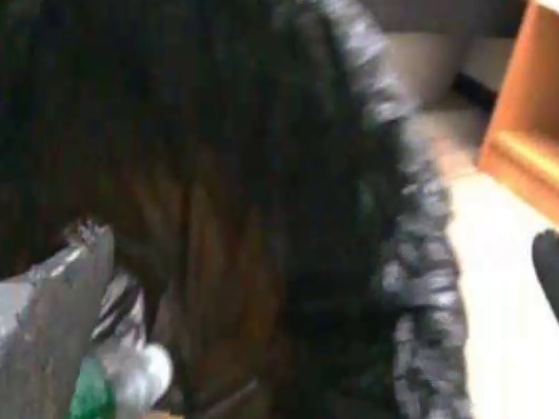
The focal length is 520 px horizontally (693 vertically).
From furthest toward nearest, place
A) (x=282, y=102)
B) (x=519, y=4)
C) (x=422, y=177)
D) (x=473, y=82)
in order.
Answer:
1. (x=473, y=82)
2. (x=519, y=4)
3. (x=282, y=102)
4. (x=422, y=177)

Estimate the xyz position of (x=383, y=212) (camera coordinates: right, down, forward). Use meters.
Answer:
(0.041, 0.001, 0.202)

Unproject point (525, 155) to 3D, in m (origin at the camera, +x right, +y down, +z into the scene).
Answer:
(0.498, -0.081, 1.035)

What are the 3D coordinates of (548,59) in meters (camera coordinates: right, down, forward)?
(0.566, -0.235, 1.083)

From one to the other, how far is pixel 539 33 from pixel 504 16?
0.347ft

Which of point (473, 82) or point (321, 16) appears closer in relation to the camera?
point (321, 16)

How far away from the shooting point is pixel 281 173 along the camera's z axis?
248 mm

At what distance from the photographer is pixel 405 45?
1.069 meters

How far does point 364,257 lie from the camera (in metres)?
0.211

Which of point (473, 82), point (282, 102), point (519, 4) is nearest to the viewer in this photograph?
point (282, 102)

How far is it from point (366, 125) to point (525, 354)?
1.943ft

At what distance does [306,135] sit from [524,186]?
0.941 metres

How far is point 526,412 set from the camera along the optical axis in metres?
0.598

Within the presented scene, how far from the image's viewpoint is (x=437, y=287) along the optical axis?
0.602 ft

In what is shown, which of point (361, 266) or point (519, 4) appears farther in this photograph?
point (519, 4)

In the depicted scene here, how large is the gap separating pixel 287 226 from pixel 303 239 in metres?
0.011

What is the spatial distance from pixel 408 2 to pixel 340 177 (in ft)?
2.583

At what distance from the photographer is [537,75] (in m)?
1.085

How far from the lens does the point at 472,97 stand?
1.462 metres

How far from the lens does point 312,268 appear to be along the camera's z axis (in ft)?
0.779

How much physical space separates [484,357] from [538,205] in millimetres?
464

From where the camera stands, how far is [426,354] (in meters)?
0.180
